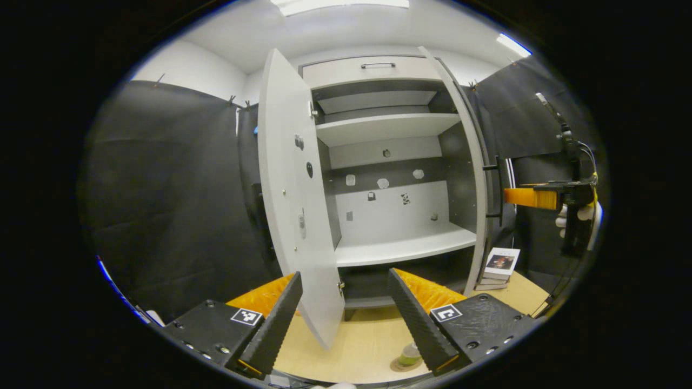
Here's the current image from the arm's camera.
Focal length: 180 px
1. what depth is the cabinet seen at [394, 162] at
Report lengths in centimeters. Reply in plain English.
The cabinet seen at [394, 162] sits 71.1 cm from the camera.
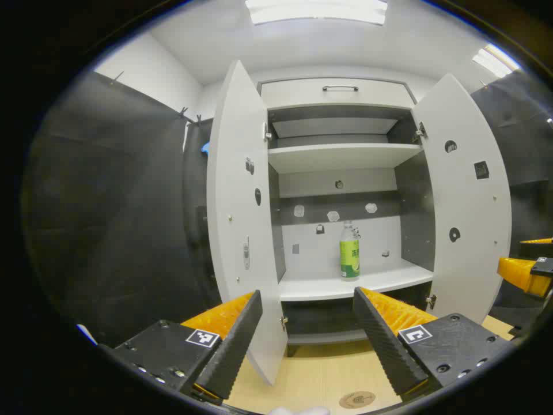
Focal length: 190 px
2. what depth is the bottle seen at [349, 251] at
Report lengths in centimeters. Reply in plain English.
The bottle seen at [349, 251] sits 51.6 cm from the camera.
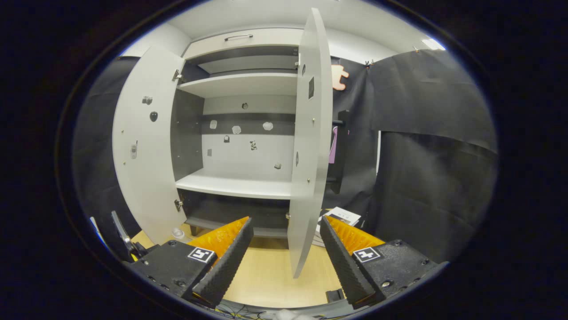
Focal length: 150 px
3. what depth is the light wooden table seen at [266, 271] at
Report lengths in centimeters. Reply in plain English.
The light wooden table seen at [266, 271] sits 42.0 cm from the camera.
